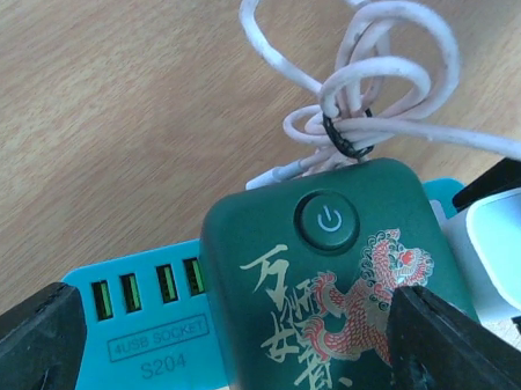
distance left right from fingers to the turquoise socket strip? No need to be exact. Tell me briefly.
Close to 0.03 m to the left.
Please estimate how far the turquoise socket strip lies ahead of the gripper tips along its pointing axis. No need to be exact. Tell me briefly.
Roughly 0.03 m.
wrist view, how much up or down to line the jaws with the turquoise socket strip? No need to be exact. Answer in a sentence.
Shift 0.05 m down to line up.
